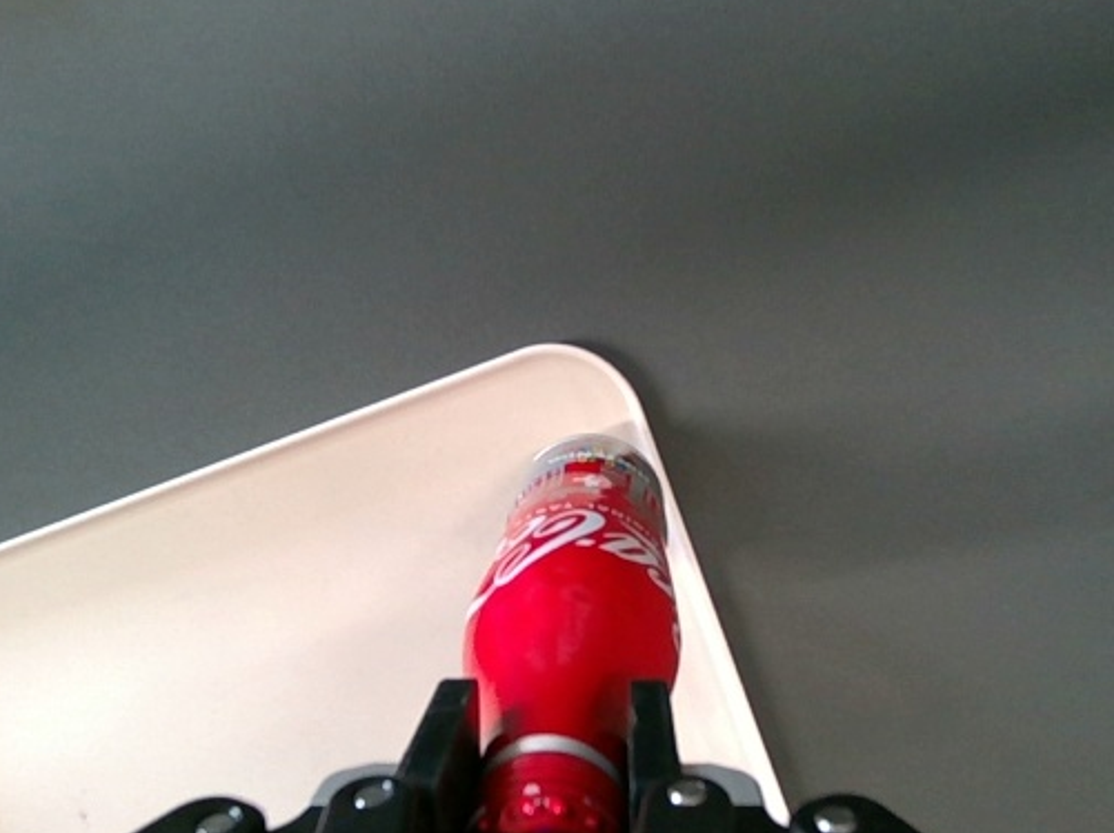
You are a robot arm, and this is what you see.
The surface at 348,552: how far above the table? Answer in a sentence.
It's 0.0 cm up.
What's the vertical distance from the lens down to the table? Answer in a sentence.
It's 31.6 cm up.
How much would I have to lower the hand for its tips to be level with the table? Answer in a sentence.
The drop is 17.2 cm.
